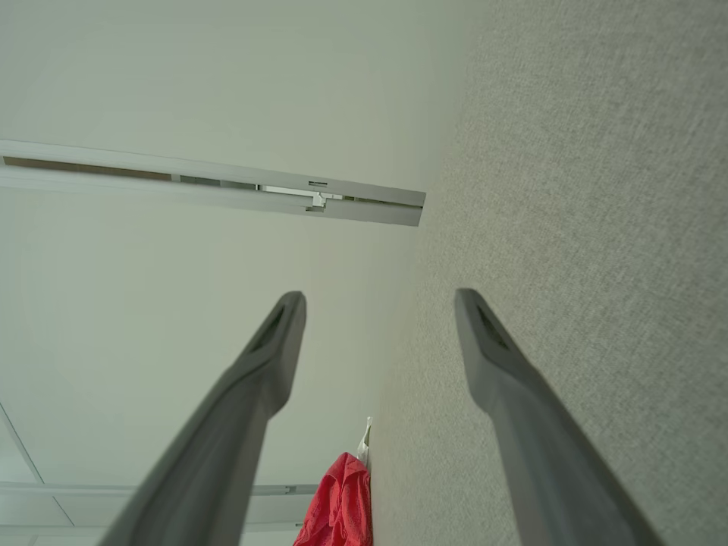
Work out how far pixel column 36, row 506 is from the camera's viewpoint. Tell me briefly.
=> Somewhere near 44.7 inches.
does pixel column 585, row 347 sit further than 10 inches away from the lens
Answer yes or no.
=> No.
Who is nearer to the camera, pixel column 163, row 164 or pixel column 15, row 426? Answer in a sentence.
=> Pixel column 163, row 164 is nearer the lens.
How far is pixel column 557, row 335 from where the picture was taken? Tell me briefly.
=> Depth: 7.3 inches.
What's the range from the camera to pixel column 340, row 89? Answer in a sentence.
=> It's about 25.2 inches away.
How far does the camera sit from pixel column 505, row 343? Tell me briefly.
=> 3.4 inches from the camera.
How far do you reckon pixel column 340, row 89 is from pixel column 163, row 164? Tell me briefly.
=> Approximately 13.7 inches.
